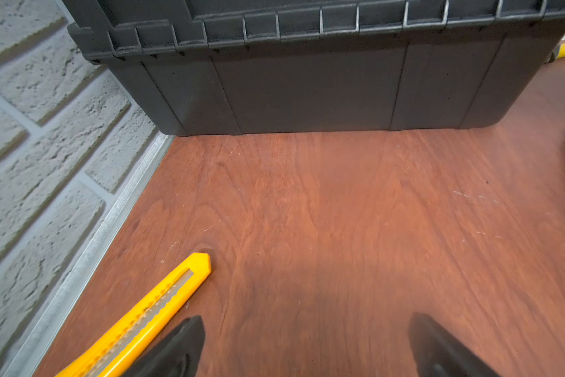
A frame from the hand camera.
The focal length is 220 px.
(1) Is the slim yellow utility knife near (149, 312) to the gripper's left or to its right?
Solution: left
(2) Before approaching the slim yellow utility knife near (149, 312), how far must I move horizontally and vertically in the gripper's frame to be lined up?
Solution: You'd move 0.112 m left and 0.051 m down.
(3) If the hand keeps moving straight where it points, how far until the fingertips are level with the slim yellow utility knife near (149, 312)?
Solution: 0.044 m ahead.
